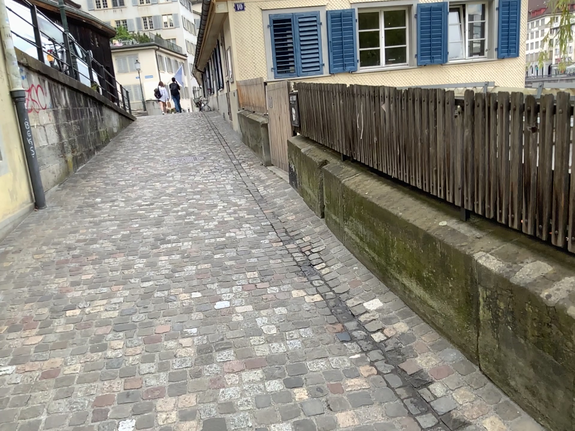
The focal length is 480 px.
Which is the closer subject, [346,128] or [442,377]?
[442,377]

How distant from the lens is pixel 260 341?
2676 millimetres

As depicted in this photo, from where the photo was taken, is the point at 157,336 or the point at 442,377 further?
the point at 157,336

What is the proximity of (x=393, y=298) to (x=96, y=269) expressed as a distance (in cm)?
233

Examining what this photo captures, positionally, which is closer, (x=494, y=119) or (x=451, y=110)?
(x=494, y=119)

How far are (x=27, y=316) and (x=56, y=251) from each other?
130 centimetres

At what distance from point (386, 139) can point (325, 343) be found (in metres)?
1.42

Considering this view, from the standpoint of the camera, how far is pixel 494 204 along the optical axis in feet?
7.07

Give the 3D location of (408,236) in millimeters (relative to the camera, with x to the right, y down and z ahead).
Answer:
(716, 113, 2701)

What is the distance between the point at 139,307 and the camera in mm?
3143

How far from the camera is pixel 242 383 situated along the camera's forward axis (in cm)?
231

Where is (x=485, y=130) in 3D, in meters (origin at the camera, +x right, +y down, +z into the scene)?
(0.91, -0.38, 2.14)

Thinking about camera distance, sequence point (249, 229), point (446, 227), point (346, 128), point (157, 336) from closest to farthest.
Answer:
point (446, 227), point (157, 336), point (346, 128), point (249, 229)

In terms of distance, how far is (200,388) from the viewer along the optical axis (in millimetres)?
2293

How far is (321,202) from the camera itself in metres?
4.52

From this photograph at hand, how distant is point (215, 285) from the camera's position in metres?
3.41

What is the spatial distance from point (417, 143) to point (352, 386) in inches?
55.1

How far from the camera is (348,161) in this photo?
4.14m

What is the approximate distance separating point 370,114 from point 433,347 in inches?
66.0

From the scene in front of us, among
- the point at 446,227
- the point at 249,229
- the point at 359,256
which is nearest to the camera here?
the point at 446,227

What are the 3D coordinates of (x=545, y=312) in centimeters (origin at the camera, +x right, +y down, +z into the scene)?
(96, 35, 174)

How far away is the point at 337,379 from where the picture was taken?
2318mm

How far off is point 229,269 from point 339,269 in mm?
841
